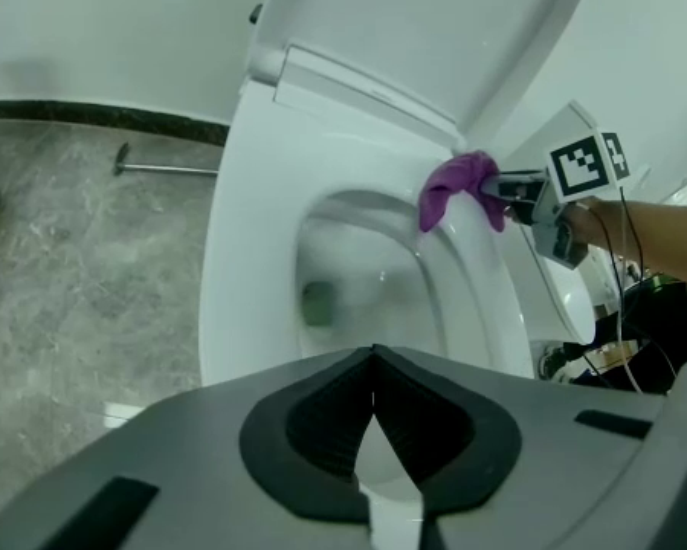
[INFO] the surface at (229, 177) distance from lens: 17.1 centimetres
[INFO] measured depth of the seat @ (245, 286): 15.8 centimetres
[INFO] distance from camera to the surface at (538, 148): 43.7 centimetres
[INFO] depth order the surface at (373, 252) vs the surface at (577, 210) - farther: The surface at (373, 252)
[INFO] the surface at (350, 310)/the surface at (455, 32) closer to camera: The surface at (455, 32)
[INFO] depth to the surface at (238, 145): 18.1 centimetres
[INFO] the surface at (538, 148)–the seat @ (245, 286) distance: 73.4 centimetres
